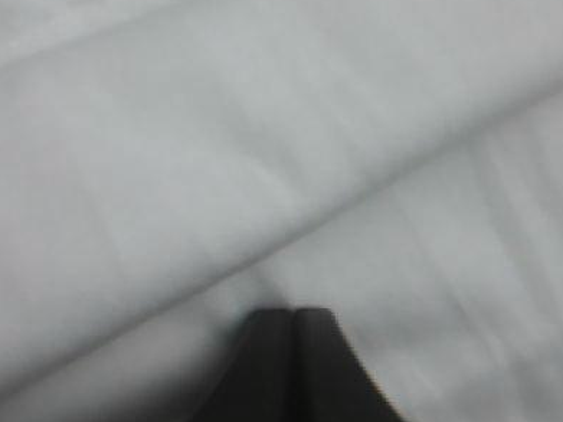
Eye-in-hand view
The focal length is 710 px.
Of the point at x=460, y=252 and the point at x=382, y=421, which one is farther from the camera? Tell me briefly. The point at x=460, y=252 sits farther back.
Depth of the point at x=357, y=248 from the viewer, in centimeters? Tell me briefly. Estimated at 12.9cm.
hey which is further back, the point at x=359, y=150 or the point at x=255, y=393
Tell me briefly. The point at x=359, y=150 is further.
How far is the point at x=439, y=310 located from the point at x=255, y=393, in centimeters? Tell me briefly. Looks like 5.6cm.
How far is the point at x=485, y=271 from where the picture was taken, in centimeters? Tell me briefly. It's 13.8cm away.
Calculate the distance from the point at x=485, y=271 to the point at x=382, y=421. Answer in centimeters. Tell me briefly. About 6.3cm apart.
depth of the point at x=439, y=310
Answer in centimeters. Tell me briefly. Approximately 13.4cm.
